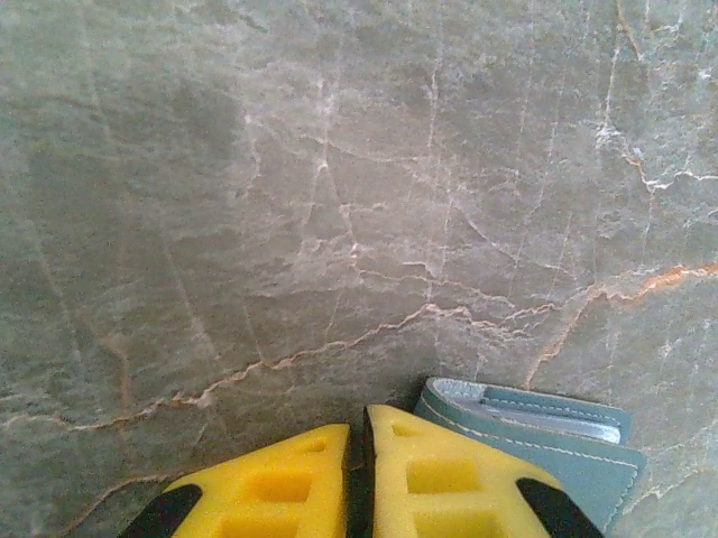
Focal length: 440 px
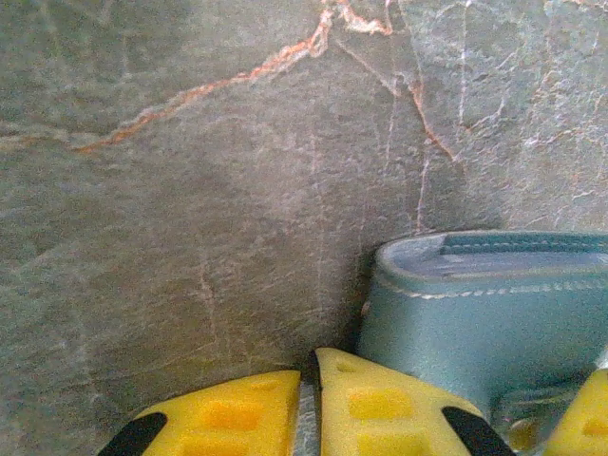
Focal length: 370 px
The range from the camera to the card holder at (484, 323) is 8 cm.
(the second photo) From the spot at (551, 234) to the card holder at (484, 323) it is 4 cm.
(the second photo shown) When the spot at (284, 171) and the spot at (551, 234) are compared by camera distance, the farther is the spot at (551, 234).
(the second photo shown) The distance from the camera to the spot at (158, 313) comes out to 6 cm.
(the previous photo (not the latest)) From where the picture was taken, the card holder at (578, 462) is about 10 cm away.
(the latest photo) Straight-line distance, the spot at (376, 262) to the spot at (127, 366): 5 cm.
